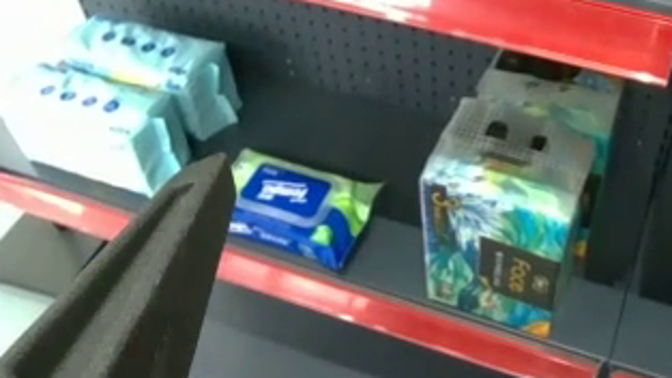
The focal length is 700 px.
spatial distance the spot at pixel (x=74, y=196) to the teal box at (x=509, y=217) (cm):
54.9
spatial distance the spot at pixel (x=475, y=162) to the spot at pixel (x=462, y=71) (cm):
28.3
spatial distance the spot at pixel (x=84, y=69) to the spot at pixel (x=471, y=93) (cm):
47.5
spatial distance the spot at pixel (x=580, y=248) to the spot at pixel (x=366, y=89) (cm):
36.7
the teal box at (x=509, y=217) depth value (cm):
57.8
